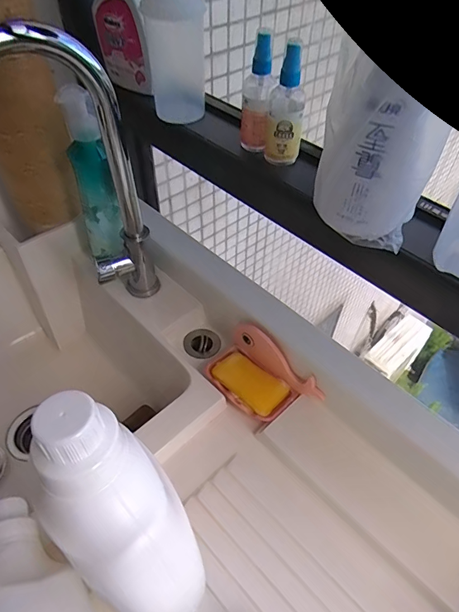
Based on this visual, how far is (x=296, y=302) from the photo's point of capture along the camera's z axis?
6.769 ft

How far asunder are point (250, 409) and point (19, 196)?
1.677 feet

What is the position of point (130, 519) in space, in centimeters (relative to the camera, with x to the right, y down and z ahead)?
(-6.6, 14.2, 27.5)

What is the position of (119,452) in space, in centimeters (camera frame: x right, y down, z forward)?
(-7.3, 9.7, 27.3)

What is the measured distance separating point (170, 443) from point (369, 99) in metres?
0.442

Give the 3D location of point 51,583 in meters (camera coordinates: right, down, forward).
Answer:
(-0.155, 0.241, 0.358)

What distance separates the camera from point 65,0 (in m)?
0.656

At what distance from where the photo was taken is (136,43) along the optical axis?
0.597 metres

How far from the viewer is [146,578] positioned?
0.999ft

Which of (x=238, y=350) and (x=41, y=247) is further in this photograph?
(x=41, y=247)

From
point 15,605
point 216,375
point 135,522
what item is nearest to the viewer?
point 135,522

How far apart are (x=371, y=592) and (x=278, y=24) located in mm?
1139

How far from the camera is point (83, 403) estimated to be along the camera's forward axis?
258mm

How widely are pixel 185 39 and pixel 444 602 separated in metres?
0.716

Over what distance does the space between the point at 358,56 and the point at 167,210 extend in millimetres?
819

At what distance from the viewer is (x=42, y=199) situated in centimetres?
68.6

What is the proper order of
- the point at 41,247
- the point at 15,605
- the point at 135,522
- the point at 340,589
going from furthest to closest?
the point at 41,247 > the point at 340,589 > the point at 15,605 > the point at 135,522

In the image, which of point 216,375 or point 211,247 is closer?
point 216,375

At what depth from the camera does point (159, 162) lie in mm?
967

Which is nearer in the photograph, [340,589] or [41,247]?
[340,589]

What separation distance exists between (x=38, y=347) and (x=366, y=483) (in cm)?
69.1

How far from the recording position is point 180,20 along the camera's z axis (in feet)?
1.677

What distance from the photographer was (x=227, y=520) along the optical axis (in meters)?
0.496
